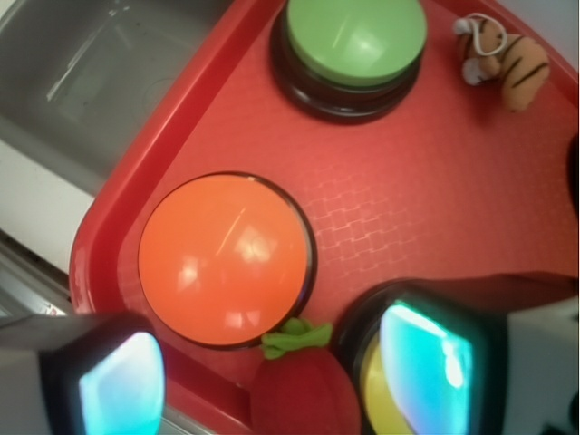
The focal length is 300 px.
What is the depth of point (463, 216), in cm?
16.4
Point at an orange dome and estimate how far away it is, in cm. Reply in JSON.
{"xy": [224, 259], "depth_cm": 12.1}
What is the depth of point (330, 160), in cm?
16.6
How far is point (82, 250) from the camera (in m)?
0.14
